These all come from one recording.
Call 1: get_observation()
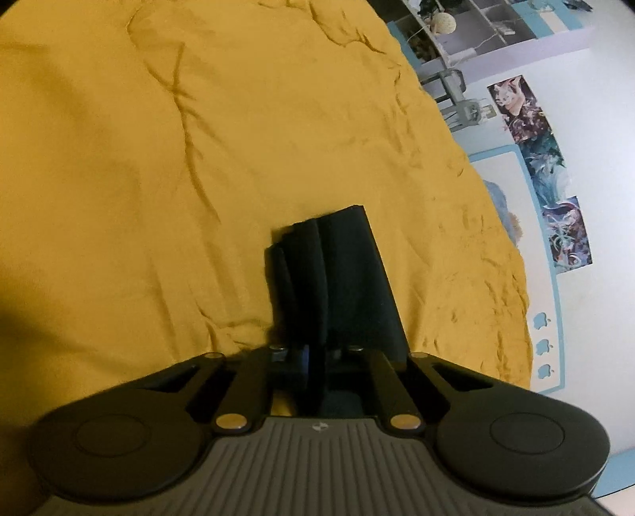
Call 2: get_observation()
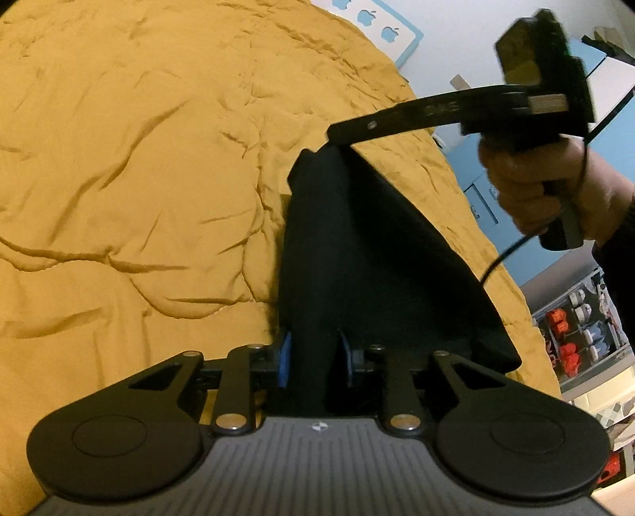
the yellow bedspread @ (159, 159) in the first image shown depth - 9.9 centimetres
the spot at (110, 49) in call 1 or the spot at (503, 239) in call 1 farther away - the spot at (503, 239) in call 1
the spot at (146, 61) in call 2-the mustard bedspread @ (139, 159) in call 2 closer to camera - the mustard bedspread @ (139, 159) in call 2
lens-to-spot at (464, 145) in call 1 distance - 152.3 centimetres
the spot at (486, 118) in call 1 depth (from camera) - 143.1 centimetres
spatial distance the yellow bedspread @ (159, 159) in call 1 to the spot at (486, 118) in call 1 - 190.4 centimetres
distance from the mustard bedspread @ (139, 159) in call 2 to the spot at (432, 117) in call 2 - 20.7 centimetres
